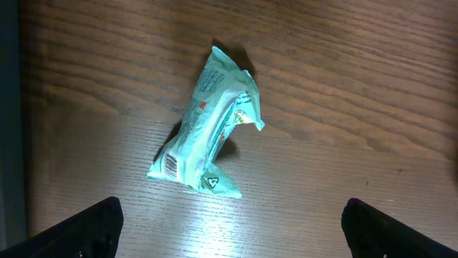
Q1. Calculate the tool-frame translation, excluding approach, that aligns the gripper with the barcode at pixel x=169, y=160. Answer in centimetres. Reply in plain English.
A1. Aligning the claw with the barcode at pixel x=169, y=160 in the gripper's frame takes 4.8 cm to the left and 3.0 cm down.

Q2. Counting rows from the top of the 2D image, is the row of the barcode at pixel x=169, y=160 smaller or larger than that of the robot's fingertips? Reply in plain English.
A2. The row number is smaller for the barcode at pixel x=169, y=160.

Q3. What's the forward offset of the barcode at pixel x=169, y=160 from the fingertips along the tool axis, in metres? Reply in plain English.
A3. The approach depth from the fingertips to the barcode at pixel x=169, y=160 is about 0.083 m.

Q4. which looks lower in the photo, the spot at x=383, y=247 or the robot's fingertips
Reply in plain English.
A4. The spot at x=383, y=247 is lower in the photo.

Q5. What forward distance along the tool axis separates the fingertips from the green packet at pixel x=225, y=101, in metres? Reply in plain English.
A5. Along the gripper's pointing direction, the green packet at pixel x=225, y=101 lies ahead of the fingertips by 0.089 m.

